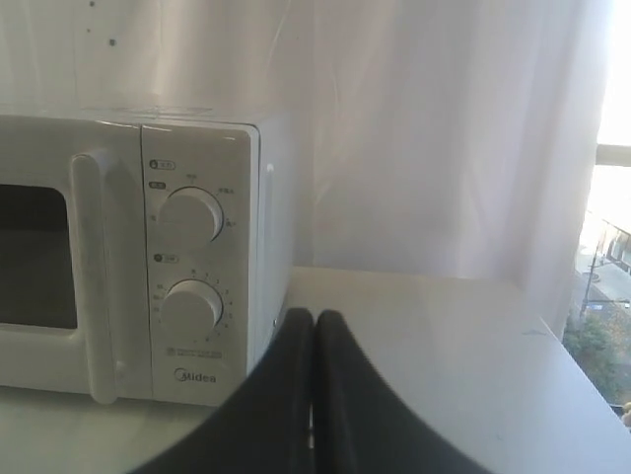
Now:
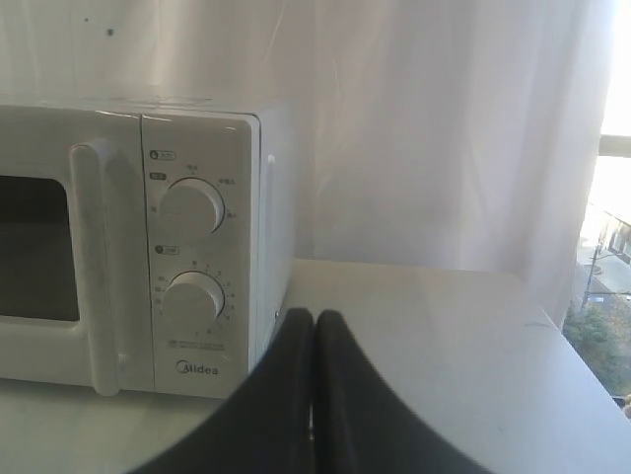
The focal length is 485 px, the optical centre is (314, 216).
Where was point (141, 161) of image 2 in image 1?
[141, 170]
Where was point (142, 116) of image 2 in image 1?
[142, 126]
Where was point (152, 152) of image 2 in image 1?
[152, 162]
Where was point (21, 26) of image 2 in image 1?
[23, 35]
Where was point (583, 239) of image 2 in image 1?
[581, 247]
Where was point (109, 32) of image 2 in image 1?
[111, 42]
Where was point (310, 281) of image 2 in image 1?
[308, 289]
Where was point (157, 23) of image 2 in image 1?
[158, 33]
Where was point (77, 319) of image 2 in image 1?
[75, 327]
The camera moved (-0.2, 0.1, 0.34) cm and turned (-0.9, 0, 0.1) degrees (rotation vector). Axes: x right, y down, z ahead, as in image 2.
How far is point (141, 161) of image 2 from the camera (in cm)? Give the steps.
In image 1: (141, 170)
Lens distortion: small
Without the rotation = (141, 170) rotated by (0.9, 0, -0.1) degrees = (141, 163)
Parallax in y = 163 − 161 = 2 px, too small to triangulate
Depth by eye ≈ 35.4 cm
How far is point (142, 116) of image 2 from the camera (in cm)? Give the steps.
In image 1: (142, 126)
Lens distortion: small
Without the rotation = (142, 126) rotated by (0.9, 0, -0.1) degrees = (141, 118)
Parallax in y = 118 − 116 = 2 px, too small to triangulate
Depth by eye ≈ 34.5 cm
